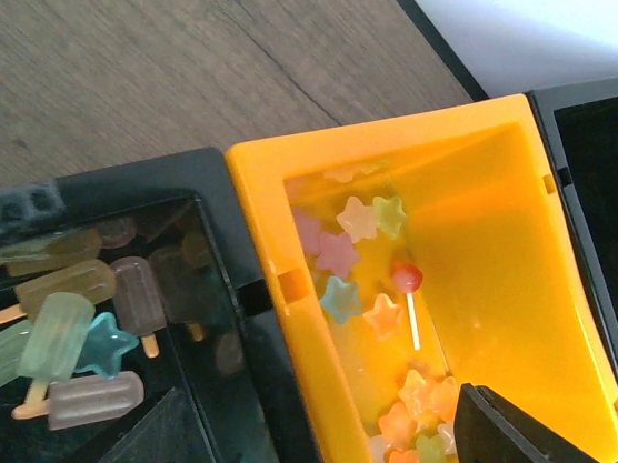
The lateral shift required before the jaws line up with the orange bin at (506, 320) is 3.0 inches right.
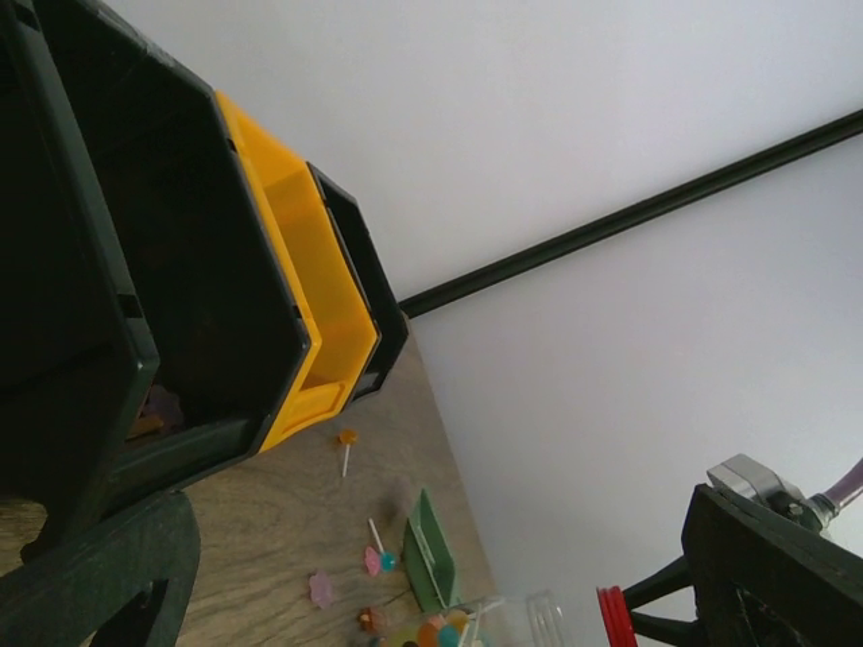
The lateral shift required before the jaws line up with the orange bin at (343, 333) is 2.6 inches left.
